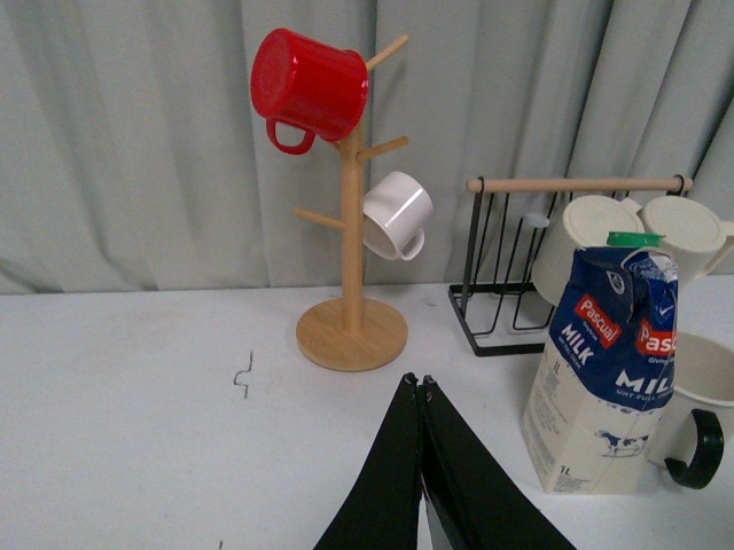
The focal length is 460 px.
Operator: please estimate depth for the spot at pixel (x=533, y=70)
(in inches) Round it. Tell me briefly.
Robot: Maybe 19 inches.
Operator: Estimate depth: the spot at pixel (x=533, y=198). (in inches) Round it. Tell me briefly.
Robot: Roughly 21 inches.
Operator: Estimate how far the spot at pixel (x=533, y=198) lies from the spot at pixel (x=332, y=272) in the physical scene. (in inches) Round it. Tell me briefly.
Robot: Approximately 10 inches.
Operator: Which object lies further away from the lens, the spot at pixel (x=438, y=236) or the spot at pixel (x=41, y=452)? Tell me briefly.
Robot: Farther: the spot at pixel (x=438, y=236)
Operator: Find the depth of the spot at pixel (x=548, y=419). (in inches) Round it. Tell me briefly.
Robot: Looks like 14 inches.
